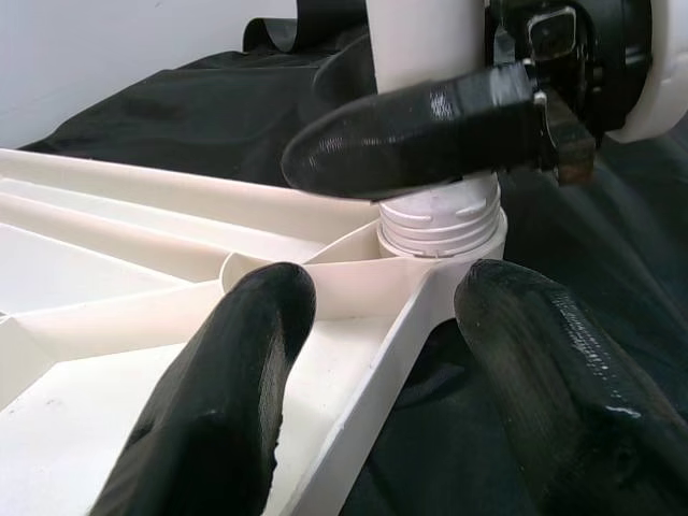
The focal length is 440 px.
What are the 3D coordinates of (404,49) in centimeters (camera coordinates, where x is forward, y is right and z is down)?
(13.1, 1.6, -6.3)

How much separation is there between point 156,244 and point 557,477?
0.214 m

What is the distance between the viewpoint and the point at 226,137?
0.364 m

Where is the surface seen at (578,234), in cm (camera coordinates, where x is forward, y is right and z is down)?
(21.3, 10.9, -1.3)

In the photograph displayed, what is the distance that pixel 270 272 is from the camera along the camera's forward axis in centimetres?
9.3

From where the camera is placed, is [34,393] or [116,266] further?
[116,266]

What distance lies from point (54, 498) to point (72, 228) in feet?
0.548

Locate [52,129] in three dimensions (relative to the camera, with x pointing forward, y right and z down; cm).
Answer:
(50.1, -33.8, -15.2)

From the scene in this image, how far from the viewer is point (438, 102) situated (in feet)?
0.380

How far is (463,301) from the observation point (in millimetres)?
99

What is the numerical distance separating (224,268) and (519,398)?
0.145m

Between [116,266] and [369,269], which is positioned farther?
[116,266]

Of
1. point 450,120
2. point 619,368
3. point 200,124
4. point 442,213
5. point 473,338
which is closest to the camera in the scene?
point 619,368

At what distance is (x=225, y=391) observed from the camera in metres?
0.060

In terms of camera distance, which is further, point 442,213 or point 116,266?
point 116,266

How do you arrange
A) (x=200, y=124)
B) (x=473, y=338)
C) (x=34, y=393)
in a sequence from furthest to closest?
(x=200, y=124), (x=34, y=393), (x=473, y=338)

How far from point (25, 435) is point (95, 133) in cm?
34.6

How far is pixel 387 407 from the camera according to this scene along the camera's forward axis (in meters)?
0.150

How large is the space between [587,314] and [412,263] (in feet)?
0.319

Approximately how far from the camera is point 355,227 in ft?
0.686

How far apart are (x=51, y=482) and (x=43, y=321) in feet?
0.248

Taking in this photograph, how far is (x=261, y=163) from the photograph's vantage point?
1.051 ft

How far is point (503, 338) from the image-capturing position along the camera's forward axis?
0.078m
